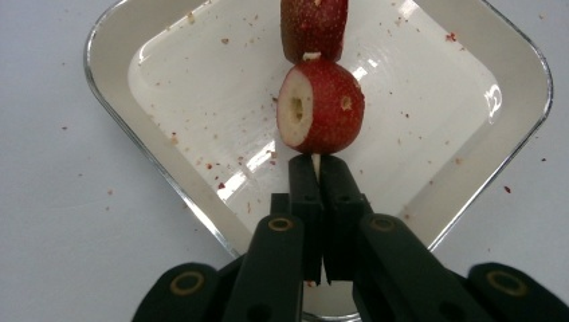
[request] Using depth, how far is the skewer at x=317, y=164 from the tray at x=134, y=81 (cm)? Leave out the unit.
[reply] 8.9
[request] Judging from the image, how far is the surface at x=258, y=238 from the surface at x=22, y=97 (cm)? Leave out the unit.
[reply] 12.8
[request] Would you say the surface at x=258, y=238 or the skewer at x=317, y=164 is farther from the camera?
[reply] skewer at x=317, y=164
